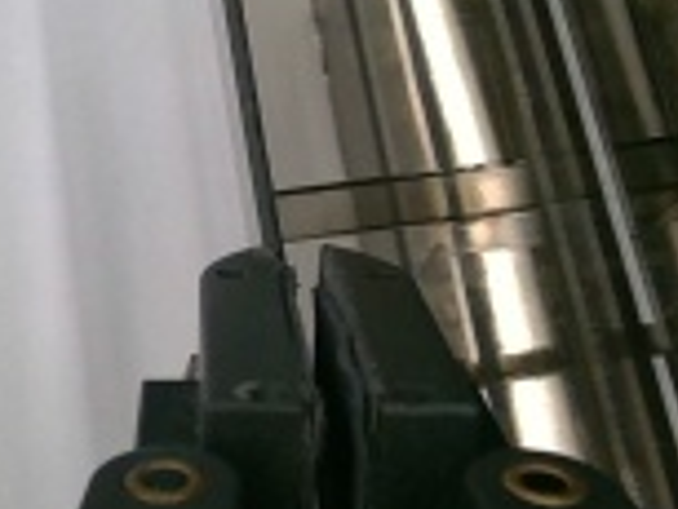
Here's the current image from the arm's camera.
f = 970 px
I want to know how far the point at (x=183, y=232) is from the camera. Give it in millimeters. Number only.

211

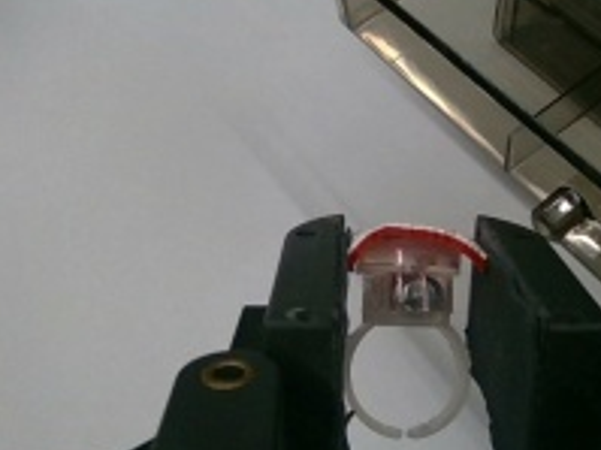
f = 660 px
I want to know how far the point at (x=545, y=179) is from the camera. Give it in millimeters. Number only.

160

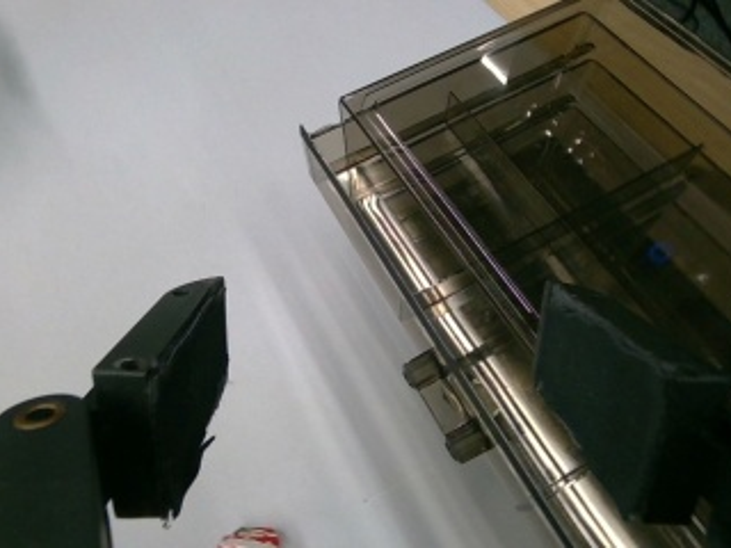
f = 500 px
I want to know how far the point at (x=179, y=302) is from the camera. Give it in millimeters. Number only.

86

